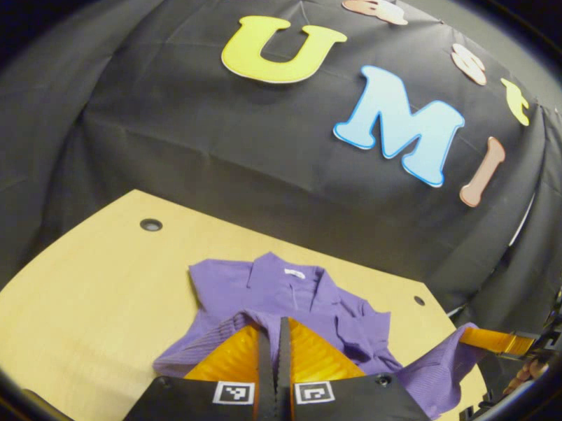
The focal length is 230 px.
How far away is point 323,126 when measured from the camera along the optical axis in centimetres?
62.3

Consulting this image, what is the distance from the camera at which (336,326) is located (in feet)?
1.34

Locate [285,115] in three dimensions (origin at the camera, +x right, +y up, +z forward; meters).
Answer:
(0.015, 0.325, 0.621)

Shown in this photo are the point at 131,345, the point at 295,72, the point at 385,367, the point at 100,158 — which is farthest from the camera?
the point at 100,158

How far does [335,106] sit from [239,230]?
0.53 meters

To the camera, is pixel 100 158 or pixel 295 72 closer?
pixel 295 72

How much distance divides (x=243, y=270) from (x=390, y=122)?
65.0cm

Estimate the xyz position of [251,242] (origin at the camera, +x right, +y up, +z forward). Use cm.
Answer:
(-8.7, -10.6, 65.0)

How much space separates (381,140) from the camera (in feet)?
2.02

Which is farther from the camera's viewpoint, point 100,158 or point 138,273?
point 100,158

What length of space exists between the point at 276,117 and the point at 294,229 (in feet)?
1.35

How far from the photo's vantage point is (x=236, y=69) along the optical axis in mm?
584

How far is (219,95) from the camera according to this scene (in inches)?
23.97

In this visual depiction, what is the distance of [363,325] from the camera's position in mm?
436

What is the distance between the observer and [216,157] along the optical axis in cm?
66.7

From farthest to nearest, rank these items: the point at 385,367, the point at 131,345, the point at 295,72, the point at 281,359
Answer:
the point at 295,72, the point at 385,367, the point at 131,345, the point at 281,359

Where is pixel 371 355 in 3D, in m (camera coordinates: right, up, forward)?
(0.179, -0.309, 0.316)

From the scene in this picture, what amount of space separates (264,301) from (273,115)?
0.57m

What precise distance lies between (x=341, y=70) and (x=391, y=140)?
0.30m

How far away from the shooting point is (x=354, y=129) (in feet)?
2.02

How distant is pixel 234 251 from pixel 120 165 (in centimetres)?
61.1

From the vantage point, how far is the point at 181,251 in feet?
1.60

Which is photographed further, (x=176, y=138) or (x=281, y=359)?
(x=176, y=138)
